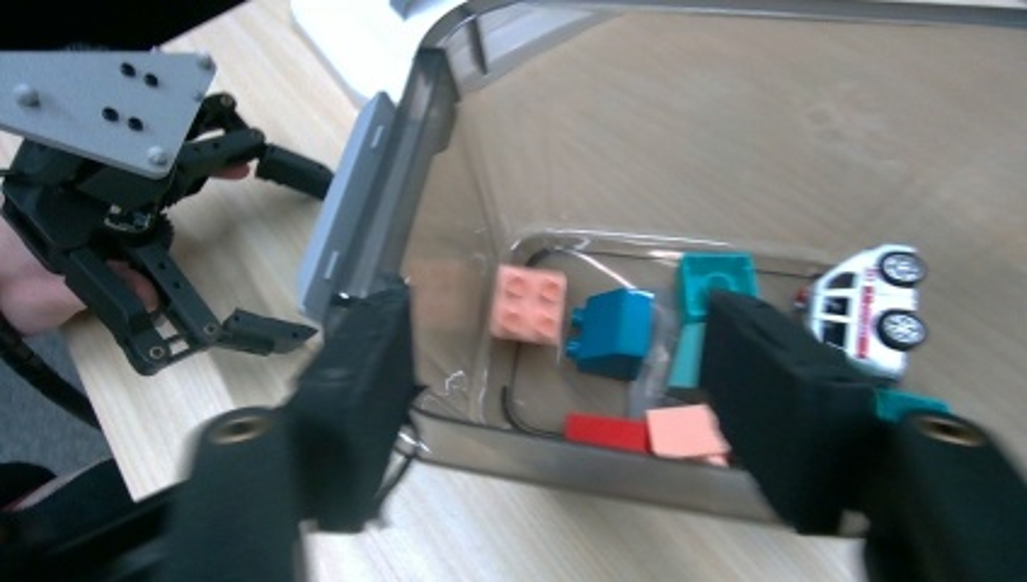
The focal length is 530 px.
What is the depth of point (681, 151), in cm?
24.2
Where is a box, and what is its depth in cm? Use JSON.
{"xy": [727, 146], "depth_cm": 23.5}
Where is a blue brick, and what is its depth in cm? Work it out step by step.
Location: (616, 331)
Edges: (603, 373), (619, 290)
Apparent size = √((619 − 603)² + (373 − 290)²) = 85 px
Actual size ≈ 3.8 cm
Depth = focal length × actual size ÷ apparent size = 530 × 3.8 ÷ 85 = 23.7 cm
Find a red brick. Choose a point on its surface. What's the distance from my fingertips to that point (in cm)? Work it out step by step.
Where the fingertips would meet: at (554, 321), depth ≈ 11.2 cm
Red brick: at (606, 430), depth ≈ 20.6 cm
Forward = object depth − fingertip depth = 20.6 − 11.2 = 9.4 cm
Right of the fingertips ≈ 2.8 cm
Down from the fingertips ≈ 4.8 cm
Distance = √(forward² + right² + down²) = √(9.4² + 2.8² + 4.8²) = 10.9 cm
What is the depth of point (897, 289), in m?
0.21
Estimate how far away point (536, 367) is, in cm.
25.8
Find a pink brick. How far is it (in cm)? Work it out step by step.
Location: (529, 301)
Edges: (491, 299), (566, 310)
Apparent size = √((566 − 491)² + (310 − 299)²) = 76 px
Actual size ≈ 3.5 cm
Depth = focal length × actual size ÷ apparent size = 530 × 3.5 ÷ 76 = 24.4 cm
